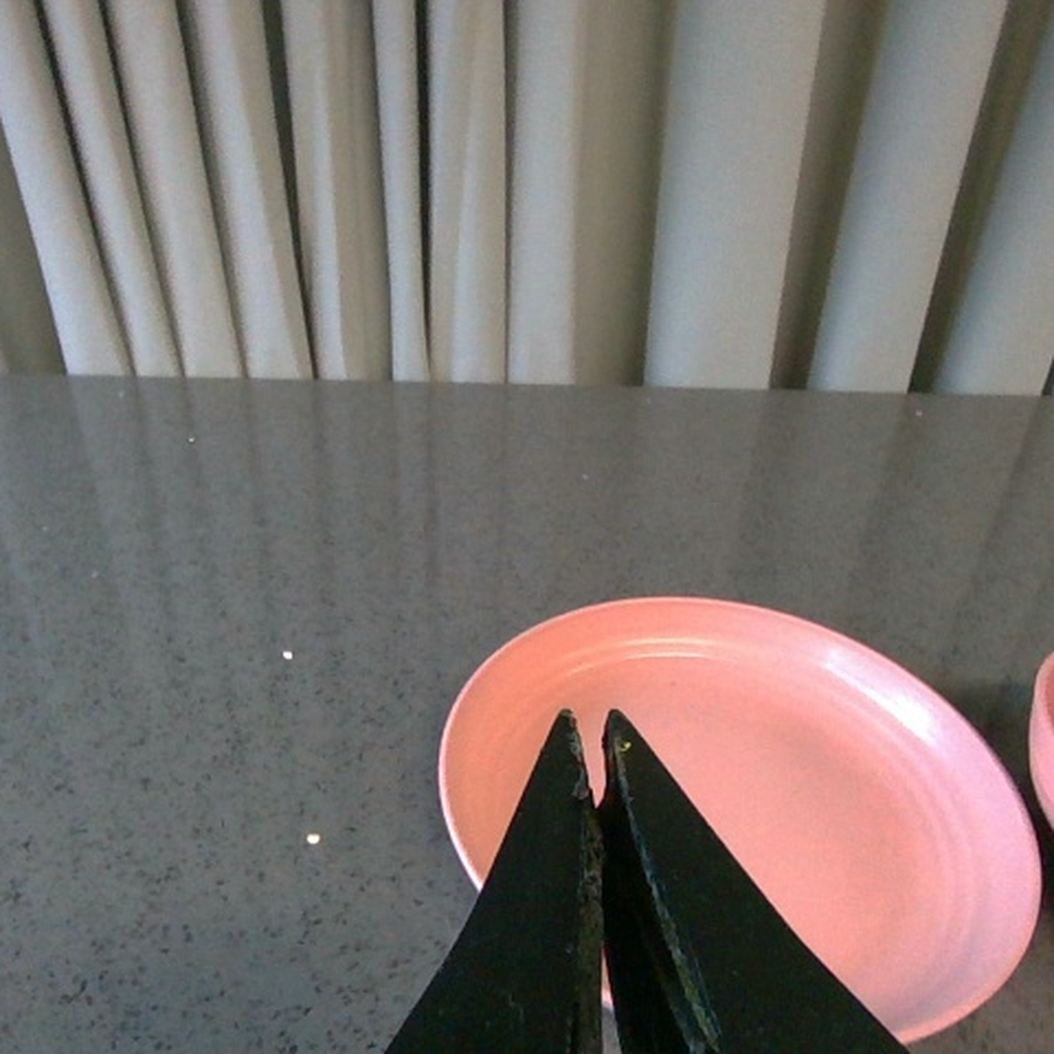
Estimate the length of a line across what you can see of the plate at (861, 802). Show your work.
Actual span ≈ 19.3 cm
Edge pixels: (463, 688), (1037, 897)
Span in pixels = √((1037 − 463)² + (897 − 688)²) = 611 px
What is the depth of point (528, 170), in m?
0.578
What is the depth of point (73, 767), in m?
0.327
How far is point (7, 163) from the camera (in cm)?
59.9
